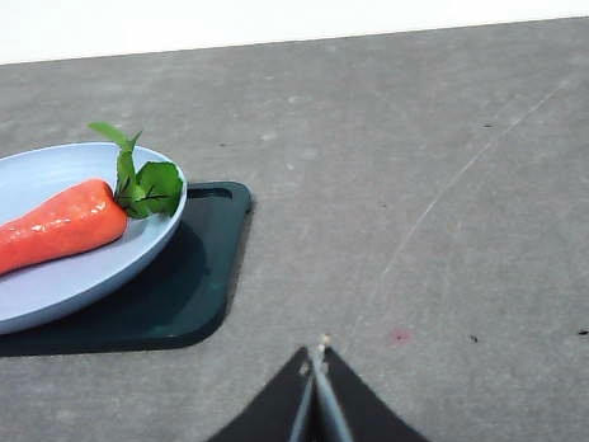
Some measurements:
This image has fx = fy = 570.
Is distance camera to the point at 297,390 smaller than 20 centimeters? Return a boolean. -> true
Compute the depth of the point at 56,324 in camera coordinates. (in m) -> approximately 0.314 meters
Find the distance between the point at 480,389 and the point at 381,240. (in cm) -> approximately 12.6 centimeters
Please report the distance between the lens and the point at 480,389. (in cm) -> approximately 25.3 centimeters
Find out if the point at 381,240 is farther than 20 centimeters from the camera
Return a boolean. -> true
